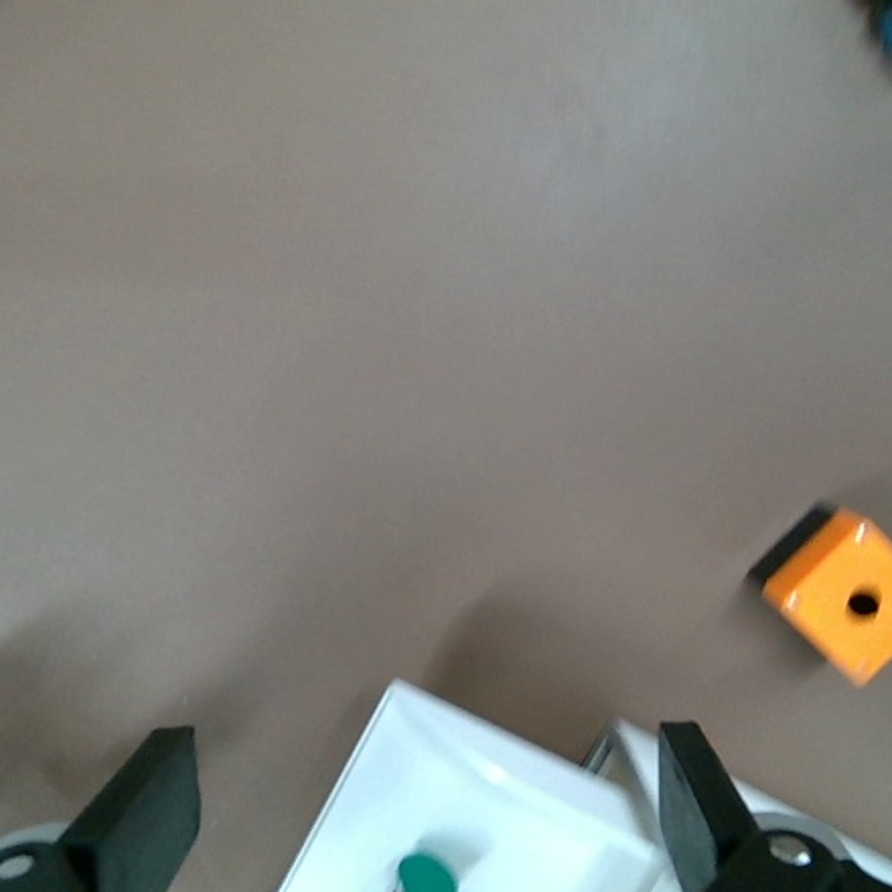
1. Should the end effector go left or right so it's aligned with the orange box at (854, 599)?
Right.
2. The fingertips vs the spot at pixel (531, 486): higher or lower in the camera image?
Lower.
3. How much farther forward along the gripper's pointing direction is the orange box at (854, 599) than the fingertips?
Roughly 0.32 m.
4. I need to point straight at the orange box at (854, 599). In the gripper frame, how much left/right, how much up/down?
0.25 m to the right / 0.07 m down.
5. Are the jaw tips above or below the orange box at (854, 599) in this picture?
Below.
